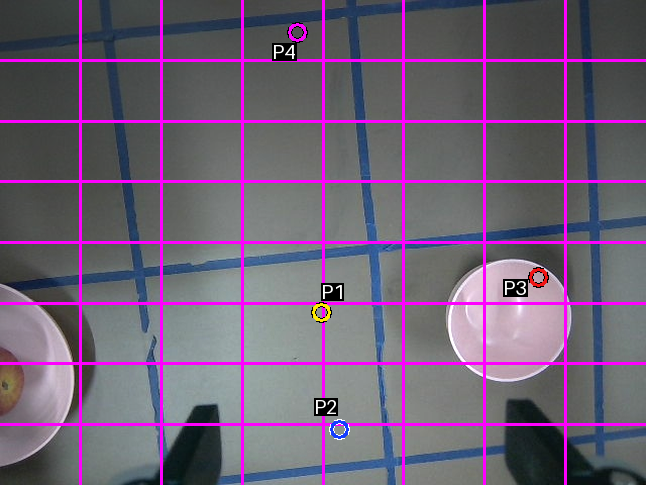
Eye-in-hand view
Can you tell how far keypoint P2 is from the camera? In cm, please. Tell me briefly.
51.0 centimetres from the camera.
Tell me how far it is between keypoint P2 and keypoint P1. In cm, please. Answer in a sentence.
It's about 13.1 centimetres.
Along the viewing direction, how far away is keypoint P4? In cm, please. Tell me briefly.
Estimated at 47.2 centimetres.
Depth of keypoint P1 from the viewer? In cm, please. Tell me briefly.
49.8 centimetres.
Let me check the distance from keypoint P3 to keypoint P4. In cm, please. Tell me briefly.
Estimated: 34.4 centimetres.
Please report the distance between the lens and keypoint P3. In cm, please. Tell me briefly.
46.5 centimetres from the camera.
